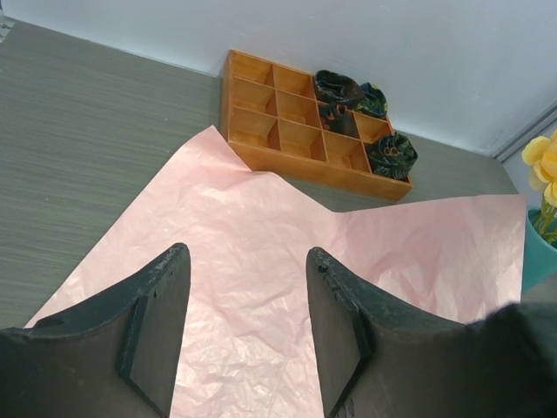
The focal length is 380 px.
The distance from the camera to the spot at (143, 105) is 23.5 inches.
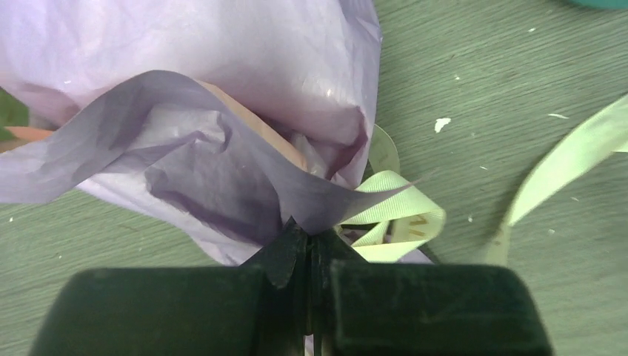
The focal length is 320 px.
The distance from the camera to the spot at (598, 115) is 7.1 inches.
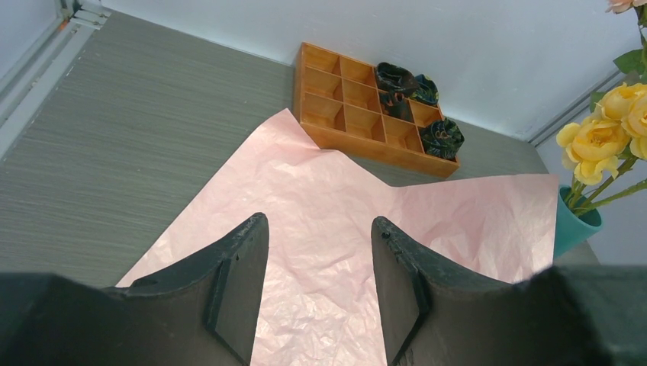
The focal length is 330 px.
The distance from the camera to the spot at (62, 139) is 17.1 inches.
